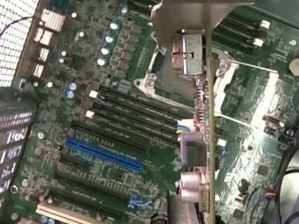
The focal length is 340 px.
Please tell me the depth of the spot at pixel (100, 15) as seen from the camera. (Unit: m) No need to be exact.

Around 0.38 metres.

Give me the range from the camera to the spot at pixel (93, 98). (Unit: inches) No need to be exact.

15 inches.

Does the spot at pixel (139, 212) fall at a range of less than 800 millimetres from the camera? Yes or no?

Yes

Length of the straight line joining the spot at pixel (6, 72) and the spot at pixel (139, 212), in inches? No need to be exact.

8 inches

